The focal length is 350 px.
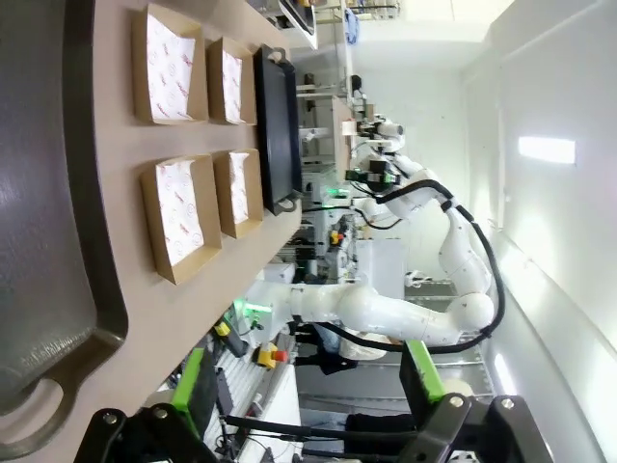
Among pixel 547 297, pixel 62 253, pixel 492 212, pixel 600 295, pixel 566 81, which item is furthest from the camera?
pixel 492 212

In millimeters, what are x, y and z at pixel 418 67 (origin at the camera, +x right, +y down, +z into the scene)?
(1563, -2371, 4339)

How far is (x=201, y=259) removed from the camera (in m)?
0.472

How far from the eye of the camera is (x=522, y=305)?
3.004m

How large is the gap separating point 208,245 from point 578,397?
2.751 metres

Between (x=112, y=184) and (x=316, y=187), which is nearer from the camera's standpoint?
(x=112, y=184)

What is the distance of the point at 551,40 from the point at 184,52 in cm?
332.3

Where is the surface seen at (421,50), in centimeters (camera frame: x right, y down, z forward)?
(153.0, -248.1, 405.0)

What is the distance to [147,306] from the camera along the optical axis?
37.8cm

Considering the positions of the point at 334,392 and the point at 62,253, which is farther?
the point at 334,392

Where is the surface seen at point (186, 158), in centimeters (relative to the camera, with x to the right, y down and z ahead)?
(-15.9, -10.2, 43.3)

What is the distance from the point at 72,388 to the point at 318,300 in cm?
79.2

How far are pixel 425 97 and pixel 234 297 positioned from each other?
15.292 ft

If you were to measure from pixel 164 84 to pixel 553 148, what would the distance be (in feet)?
10.536

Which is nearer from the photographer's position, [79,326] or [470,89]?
[79,326]

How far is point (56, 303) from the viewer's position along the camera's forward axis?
24.3cm

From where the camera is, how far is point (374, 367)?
395.6 cm

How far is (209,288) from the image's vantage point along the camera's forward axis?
1.731ft

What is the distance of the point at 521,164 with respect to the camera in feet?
10.419

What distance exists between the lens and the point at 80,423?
0.250 meters

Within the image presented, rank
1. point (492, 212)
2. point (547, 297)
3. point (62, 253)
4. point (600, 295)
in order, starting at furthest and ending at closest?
point (492, 212)
point (547, 297)
point (600, 295)
point (62, 253)

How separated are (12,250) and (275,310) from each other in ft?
2.714

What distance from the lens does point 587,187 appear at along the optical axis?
78.63 inches
